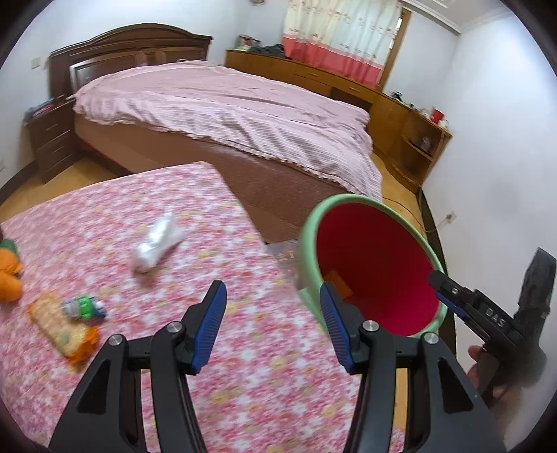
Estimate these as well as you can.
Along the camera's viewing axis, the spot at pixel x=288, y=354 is 170 mm out.
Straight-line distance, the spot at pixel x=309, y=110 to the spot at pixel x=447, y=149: 1547 mm.
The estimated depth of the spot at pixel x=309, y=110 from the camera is 1031 mm.
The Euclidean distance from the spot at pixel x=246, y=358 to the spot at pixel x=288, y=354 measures 38 mm.
